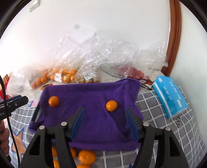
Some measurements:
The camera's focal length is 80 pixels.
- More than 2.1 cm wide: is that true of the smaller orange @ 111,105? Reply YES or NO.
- YES
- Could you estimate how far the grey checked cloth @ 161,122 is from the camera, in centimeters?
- About 18.1 cm
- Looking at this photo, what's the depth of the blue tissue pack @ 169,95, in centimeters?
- About 19.1 cm
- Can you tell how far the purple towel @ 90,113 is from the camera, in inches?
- About 9.1 in
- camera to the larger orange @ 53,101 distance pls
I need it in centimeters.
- About 23.4 cm
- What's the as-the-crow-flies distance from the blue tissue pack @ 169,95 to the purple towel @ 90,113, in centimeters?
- About 25.8 cm
